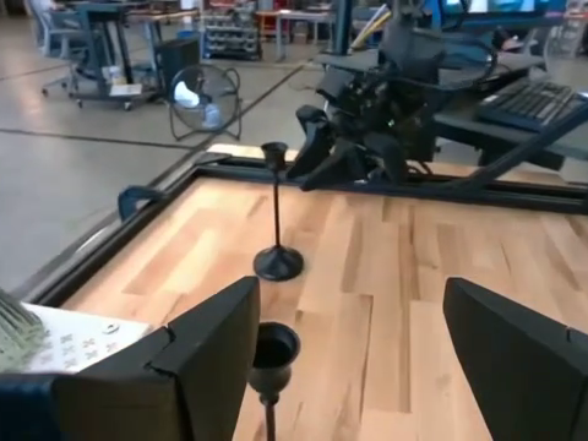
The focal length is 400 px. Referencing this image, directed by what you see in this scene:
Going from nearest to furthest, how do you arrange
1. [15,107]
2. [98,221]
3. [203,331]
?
[203,331] < [98,221] < [15,107]

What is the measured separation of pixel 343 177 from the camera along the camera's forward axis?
1.573 feet

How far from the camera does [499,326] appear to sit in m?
0.077

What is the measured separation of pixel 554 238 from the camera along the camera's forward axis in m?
0.590

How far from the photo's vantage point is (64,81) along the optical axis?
467.6 cm

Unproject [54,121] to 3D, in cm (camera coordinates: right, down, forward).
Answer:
(-217.5, -89.8, 373.7)

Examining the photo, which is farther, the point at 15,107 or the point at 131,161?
the point at 15,107

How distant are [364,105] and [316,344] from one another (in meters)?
0.274

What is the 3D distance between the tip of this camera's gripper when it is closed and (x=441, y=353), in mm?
352

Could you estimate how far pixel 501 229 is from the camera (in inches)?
24.15

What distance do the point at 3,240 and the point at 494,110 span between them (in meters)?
2.355

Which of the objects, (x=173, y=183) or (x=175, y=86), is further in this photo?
(x=175, y=86)

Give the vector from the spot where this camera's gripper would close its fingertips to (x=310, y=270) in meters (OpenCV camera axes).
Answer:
(0.006, 0.046, 0.424)

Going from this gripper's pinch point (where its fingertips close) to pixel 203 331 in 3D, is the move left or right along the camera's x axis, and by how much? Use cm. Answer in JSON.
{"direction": "left", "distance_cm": 3.3}

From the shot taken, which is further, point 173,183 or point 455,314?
point 173,183

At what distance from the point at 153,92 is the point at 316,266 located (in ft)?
13.875

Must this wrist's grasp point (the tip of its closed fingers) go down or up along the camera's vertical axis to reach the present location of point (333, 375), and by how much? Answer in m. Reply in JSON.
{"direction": "down", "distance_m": 0.133}

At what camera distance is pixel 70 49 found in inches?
165.36

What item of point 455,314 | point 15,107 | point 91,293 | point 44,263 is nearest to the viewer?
point 455,314

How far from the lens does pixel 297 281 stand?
0.515m

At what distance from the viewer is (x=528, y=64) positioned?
1168 millimetres

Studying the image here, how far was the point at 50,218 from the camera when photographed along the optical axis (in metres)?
2.314

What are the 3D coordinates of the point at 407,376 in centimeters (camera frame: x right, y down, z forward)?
(11.2, 15.4, 38.4)

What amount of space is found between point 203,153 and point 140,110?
3616 millimetres

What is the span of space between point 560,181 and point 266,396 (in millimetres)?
758

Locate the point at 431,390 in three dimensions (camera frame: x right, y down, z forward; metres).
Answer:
(0.132, 0.162, 0.369)

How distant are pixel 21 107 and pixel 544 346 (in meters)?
5.019
